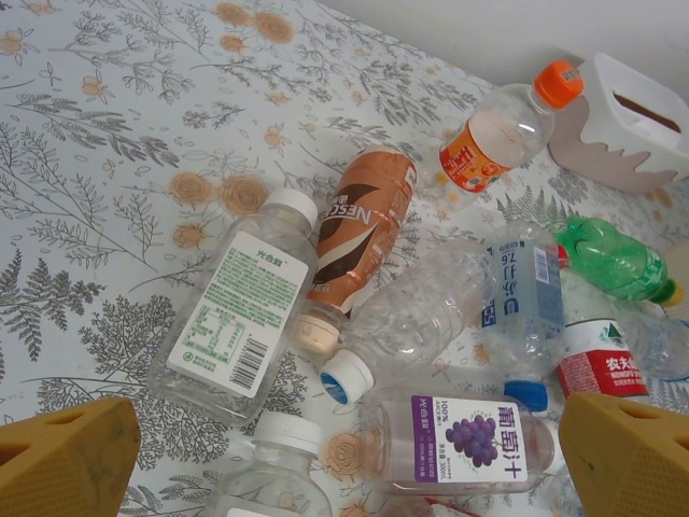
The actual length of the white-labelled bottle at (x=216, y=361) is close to 15.6 cm.
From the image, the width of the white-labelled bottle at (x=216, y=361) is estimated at 6.4 cm.
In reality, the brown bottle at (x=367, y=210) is 5.0 cm wide.
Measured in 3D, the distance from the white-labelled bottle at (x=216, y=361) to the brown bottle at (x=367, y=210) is 14.6 cm.
